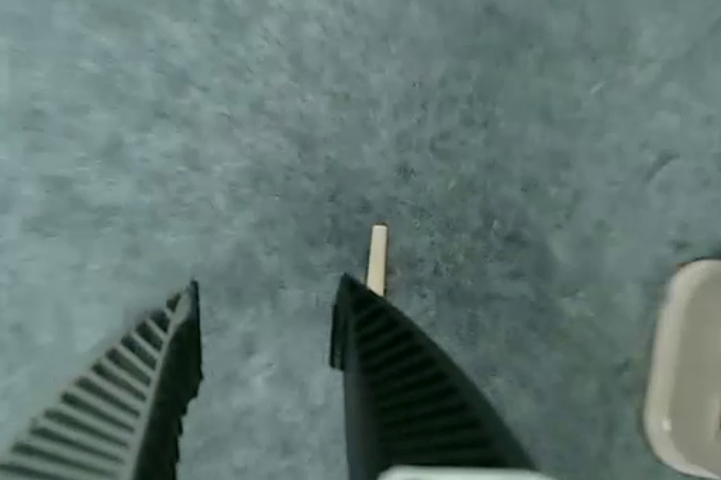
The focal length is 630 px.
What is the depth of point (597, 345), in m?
0.207
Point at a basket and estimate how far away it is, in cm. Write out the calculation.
Location: (690, 372)
Edge pixels: (686, 265), (686, 473)
Apparent size = 473 - 265 = 208 px
Real size ≈ 6.7 cm
Distance from the camera = focal length · real size / apparent size = 630 · 6.7 / 208 = 20.3 cm
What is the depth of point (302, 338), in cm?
19.9
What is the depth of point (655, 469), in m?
0.205
